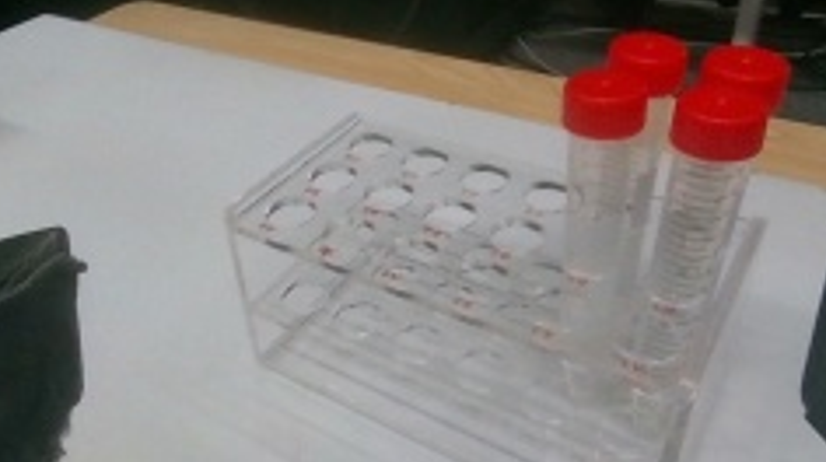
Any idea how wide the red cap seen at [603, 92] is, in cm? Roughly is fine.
Probably around 2 centimeters.
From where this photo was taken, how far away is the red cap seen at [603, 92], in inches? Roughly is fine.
It's about 7 inches away.
